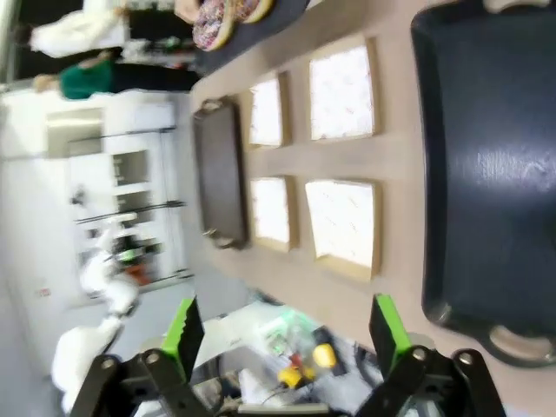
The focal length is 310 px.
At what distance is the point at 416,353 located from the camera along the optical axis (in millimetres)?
90

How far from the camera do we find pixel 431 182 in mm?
337

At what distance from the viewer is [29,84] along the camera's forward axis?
2918mm

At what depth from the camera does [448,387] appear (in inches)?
3.20

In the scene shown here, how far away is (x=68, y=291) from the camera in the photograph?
3.43 metres

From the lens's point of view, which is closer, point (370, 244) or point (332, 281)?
point (370, 244)

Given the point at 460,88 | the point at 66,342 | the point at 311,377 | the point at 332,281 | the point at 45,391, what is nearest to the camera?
the point at 460,88

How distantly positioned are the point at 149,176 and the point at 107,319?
356.1 centimetres

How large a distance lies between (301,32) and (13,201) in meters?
4.18

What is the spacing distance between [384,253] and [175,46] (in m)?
3.12

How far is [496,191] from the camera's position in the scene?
286 mm

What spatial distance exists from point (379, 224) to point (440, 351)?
0.21 m

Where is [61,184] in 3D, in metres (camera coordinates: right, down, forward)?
(-2.796, -0.400, 3.342)

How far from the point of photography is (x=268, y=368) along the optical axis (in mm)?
1072

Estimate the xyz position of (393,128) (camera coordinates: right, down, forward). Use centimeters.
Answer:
(15.4, -11.8, 39.4)

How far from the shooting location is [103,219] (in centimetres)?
372.1

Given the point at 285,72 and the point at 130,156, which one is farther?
the point at 130,156
